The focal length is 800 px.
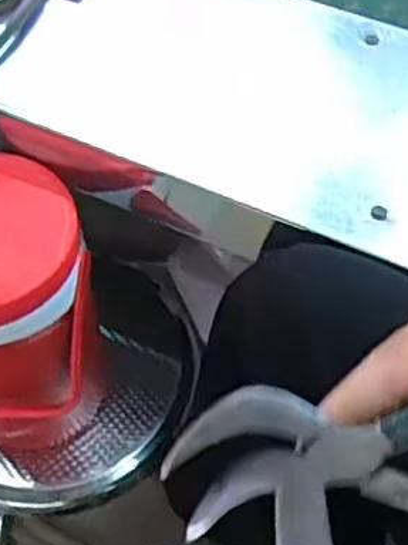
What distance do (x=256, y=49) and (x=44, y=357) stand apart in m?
0.316

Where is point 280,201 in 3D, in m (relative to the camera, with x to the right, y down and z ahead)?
(0.064, -0.060, 0.663)

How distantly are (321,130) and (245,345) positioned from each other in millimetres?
229

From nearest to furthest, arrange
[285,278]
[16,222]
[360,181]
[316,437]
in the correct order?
[316,437] → [285,278] → [16,222] → [360,181]

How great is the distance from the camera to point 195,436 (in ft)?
0.837

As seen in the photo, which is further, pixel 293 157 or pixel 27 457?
pixel 27 457

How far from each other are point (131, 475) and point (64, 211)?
0.288 meters

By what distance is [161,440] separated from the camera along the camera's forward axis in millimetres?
764

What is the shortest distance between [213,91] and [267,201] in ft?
0.349

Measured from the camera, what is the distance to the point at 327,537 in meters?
0.249

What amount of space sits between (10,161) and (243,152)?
19.3cm

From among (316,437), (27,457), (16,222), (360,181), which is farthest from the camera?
(27,457)

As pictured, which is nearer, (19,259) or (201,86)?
(19,259)

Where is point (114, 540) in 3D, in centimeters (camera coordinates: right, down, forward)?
(-12.8, 38.2, 115.3)

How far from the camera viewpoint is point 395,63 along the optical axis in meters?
0.626

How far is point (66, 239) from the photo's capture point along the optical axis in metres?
0.570

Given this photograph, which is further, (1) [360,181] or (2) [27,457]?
(2) [27,457]

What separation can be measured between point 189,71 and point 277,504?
0.496 m

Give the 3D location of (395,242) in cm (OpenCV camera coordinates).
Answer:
(15.3, -2.4, 63.3)

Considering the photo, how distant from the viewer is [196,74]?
68.2 centimetres

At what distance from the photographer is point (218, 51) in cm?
67.3

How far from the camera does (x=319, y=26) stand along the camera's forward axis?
2.127 feet

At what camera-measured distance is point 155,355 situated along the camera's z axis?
79.1cm
